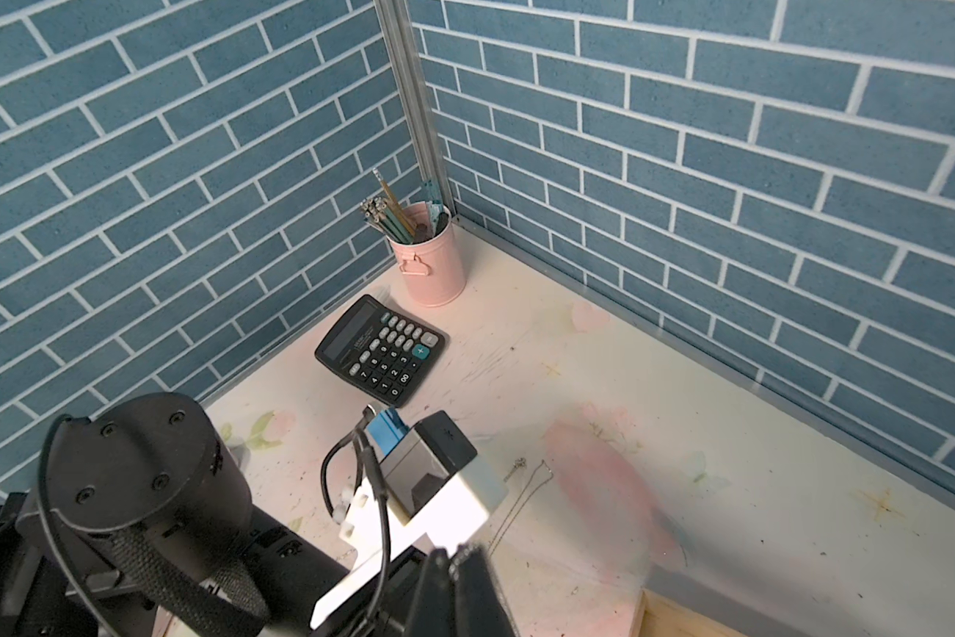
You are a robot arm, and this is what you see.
The distance between the camera and the black calculator comes out to 677 mm.
From the image, the width of the black calculator is estimated at 149 mm.
